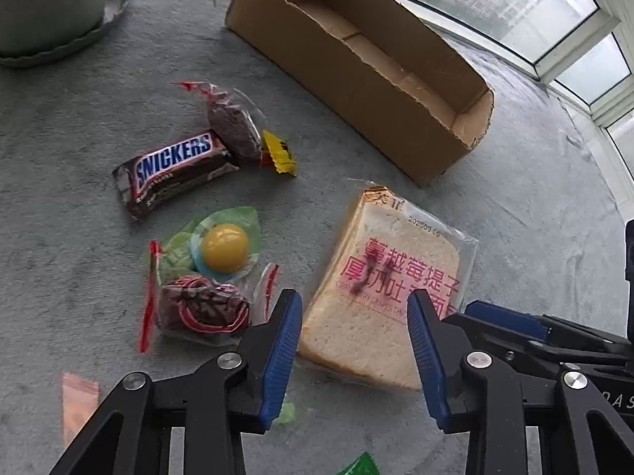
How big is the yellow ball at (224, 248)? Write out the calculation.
Actual span ≈ 2.7 cm
Endpoints: (224, 223), (224, 273)
Span in the image = 273 - 223 = 50 px
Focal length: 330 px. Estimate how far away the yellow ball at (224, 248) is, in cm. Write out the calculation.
Distance = focal length * actual span / span in the image = 330 * 2.7 / 50 = 17.8 cm
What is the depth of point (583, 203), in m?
0.544
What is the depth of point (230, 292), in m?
0.142
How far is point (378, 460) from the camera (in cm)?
16.1
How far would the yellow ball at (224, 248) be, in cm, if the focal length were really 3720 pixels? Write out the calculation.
Distance = focal length * actual span / span in the image = 3720 * 2.7 / 50 = 200.9 cm
